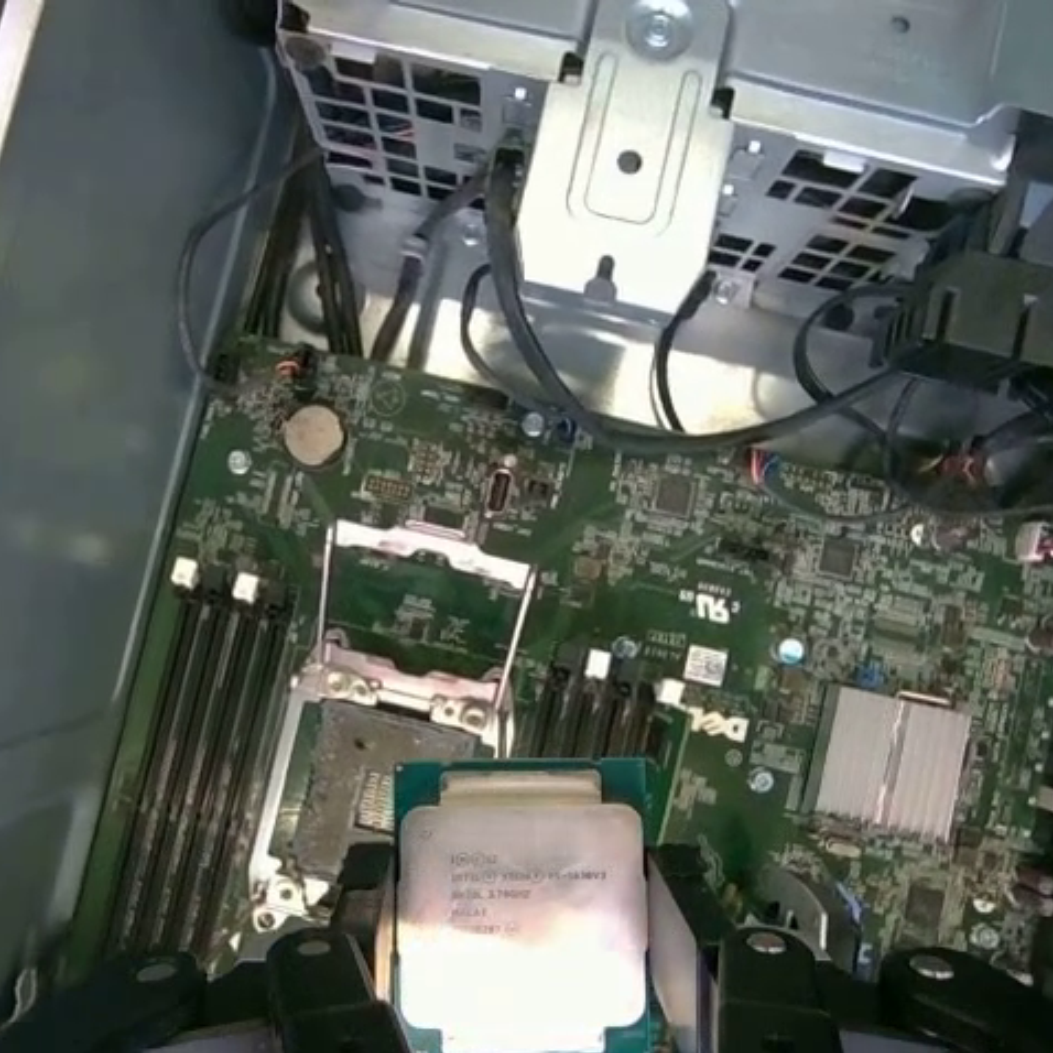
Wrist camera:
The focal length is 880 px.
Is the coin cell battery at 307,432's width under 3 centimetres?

yes

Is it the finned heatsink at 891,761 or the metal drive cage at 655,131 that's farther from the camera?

finned heatsink

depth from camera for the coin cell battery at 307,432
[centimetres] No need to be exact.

29

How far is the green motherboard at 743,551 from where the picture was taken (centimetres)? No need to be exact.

29

